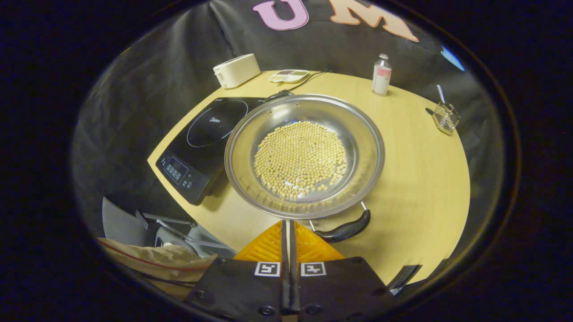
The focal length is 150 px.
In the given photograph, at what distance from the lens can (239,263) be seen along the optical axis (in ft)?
0.206

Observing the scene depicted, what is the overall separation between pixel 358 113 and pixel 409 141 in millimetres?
185

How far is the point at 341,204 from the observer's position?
182 millimetres

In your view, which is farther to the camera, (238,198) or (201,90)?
(201,90)

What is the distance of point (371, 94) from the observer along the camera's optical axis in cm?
41.4

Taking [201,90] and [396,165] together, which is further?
[201,90]

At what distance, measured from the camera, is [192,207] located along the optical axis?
27.8 centimetres

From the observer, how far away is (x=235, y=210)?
0.263 meters

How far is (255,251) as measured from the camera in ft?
0.280

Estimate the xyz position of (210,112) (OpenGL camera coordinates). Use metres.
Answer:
(-0.245, 0.189, -0.385)

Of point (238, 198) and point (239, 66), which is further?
point (239, 66)

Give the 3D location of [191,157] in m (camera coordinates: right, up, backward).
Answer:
(-0.229, 0.020, -0.290)

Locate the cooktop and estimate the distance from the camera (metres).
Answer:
[206, 134], 0.324 metres

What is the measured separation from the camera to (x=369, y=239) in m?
0.186

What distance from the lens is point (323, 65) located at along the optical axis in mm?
563

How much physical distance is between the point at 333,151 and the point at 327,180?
0.240ft

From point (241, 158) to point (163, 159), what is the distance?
272 mm

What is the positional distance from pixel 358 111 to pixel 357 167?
0.130 metres

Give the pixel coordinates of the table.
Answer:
(416,179)
